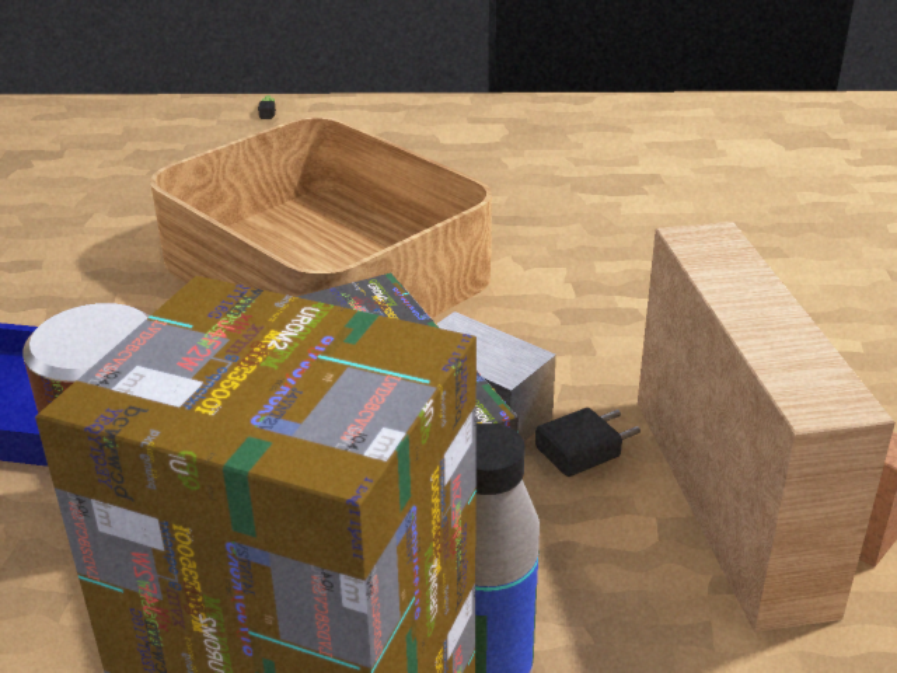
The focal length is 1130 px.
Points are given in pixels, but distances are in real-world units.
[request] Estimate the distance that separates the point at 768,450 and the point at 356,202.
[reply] 20 in.
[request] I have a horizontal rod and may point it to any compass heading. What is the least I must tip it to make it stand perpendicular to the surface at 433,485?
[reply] 0 degrees.
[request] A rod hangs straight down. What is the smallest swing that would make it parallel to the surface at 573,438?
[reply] 90 degrees.
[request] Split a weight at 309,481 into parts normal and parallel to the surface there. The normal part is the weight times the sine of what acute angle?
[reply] 88 degrees.
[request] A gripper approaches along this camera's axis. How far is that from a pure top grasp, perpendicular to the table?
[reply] 56 degrees.
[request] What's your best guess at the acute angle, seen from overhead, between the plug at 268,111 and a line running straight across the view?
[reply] 87 degrees.
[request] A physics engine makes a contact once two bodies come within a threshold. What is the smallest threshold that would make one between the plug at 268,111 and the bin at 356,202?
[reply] 7 in.
